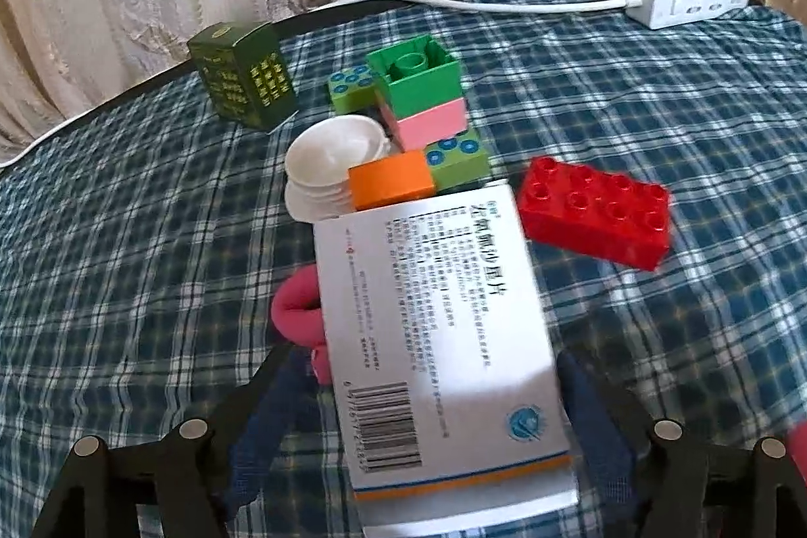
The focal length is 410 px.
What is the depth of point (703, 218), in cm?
15.9
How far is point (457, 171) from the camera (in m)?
0.182
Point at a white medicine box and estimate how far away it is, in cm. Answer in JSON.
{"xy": [437, 352], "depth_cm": 10.3}
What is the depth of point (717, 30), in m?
0.263
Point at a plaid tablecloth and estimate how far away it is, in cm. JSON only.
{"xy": [723, 108], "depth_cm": 20.1}
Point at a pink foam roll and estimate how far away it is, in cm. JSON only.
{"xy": [299, 312], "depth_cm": 14.2}
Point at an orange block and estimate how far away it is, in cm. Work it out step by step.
Position in the image: (391, 181)
Endpoints: (348, 188), (430, 171)
Size in the image = sqrt((430 - 348)^2 + (188 - 171)^2) = 84 px
Physical size: about 3.2 cm
Depth = focal length * physical size / size in the image = 410 * 3.2 / 84 = 15.6 cm
